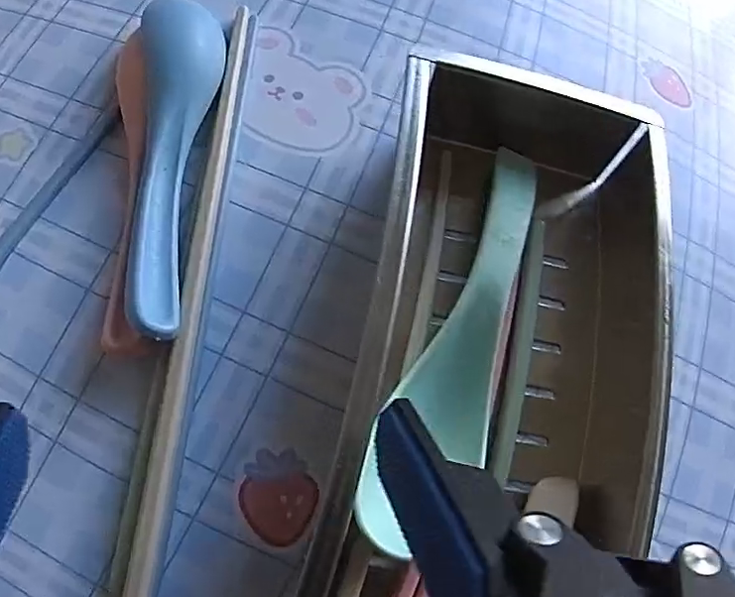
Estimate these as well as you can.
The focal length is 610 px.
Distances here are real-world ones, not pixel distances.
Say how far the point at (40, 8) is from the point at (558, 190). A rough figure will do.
24 centimetres
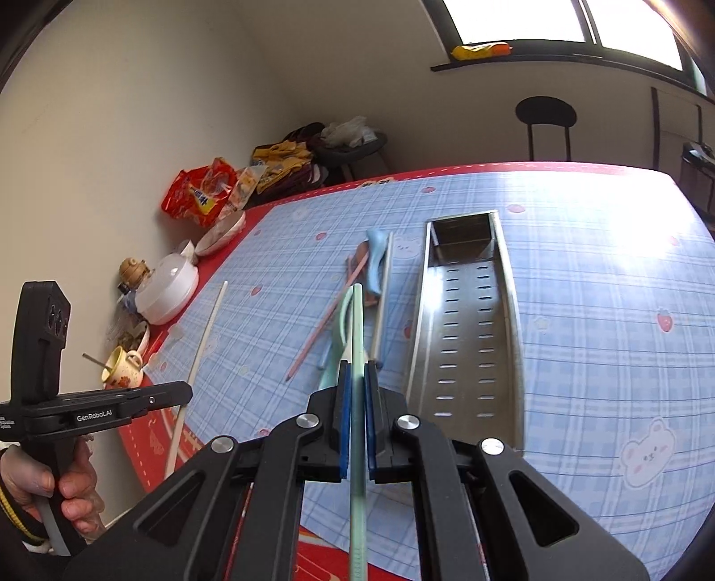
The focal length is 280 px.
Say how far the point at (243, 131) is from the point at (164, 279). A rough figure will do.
83 centimetres
